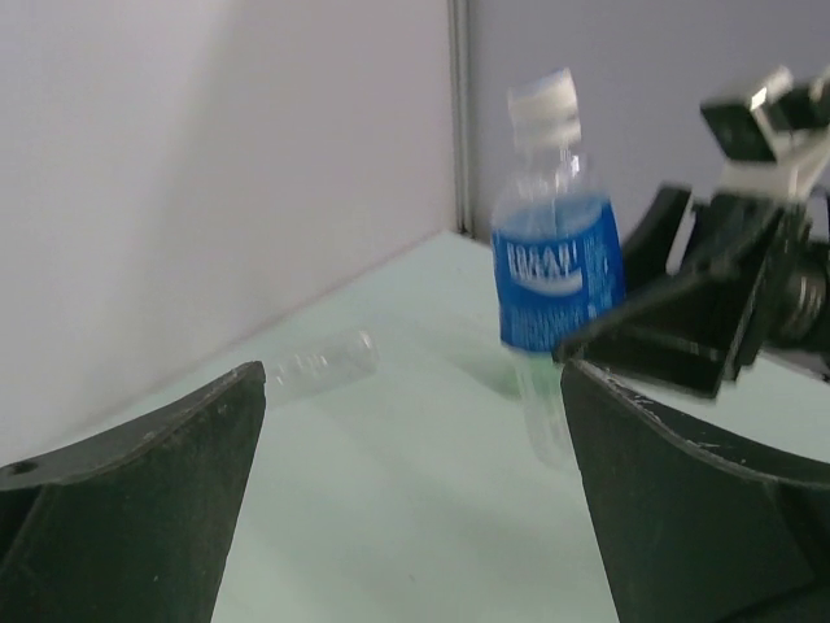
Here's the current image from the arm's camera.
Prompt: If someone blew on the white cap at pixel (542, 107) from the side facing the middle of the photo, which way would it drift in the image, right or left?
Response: Right

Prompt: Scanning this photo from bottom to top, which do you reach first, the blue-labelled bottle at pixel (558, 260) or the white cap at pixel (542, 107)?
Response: The blue-labelled bottle

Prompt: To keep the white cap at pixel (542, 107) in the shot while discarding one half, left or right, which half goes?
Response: Left

